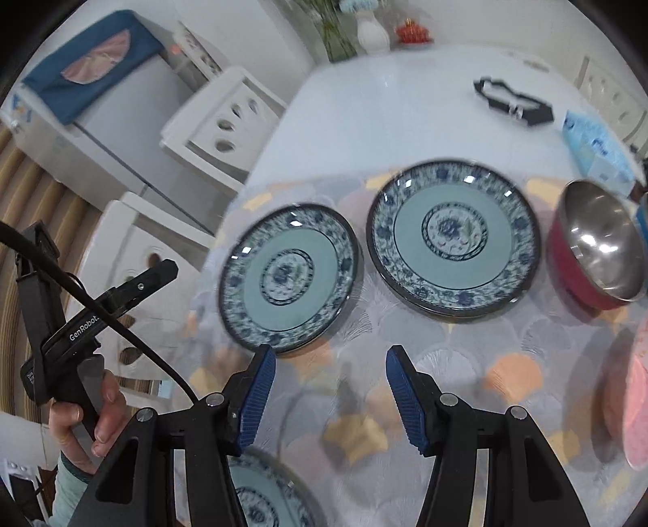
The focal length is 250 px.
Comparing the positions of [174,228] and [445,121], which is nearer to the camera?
[445,121]

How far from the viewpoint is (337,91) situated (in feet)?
1.45

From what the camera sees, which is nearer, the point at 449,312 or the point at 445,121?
the point at 449,312

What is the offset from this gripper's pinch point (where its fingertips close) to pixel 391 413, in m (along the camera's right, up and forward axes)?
(0.053, -0.068, 0.055)

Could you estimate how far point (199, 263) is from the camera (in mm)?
456

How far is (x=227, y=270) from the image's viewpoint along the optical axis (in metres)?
0.30

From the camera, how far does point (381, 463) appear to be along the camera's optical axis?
0.555 feet

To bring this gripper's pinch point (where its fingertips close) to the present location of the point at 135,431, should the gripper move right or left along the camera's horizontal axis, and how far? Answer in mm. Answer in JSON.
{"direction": "left", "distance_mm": 62}

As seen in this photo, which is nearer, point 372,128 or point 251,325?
point 251,325

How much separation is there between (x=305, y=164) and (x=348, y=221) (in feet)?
0.52

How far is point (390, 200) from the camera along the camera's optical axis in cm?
24.7

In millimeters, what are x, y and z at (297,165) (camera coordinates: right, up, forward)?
(-45, 195, 364)

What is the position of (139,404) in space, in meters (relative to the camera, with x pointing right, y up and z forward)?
(-0.338, -0.212, 0.321)

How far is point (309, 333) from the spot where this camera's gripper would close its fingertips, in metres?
0.10

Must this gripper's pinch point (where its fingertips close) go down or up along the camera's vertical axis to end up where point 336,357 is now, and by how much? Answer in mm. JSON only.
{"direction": "down", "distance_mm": 26}

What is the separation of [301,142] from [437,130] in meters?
0.23

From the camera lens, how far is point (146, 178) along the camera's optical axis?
667mm

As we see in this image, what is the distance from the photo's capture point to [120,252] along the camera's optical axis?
32.2cm

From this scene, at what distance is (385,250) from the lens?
23.0 centimetres

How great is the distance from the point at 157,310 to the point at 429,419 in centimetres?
46.2

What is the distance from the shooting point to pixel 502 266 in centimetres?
18.6

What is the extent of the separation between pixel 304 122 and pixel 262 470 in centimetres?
56.3

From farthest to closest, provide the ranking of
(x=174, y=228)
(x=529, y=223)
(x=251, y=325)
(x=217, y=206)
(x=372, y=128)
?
(x=217, y=206) → (x=174, y=228) → (x=372, y=128) → (x=251, y=325) → (x=529, y=223)

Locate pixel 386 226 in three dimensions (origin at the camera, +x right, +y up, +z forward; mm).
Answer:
(60, 61, 241)

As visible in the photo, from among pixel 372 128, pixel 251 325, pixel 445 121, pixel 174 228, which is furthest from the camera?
pixel 174 228

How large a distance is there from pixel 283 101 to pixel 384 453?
0.81 m

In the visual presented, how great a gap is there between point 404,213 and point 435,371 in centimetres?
15.8
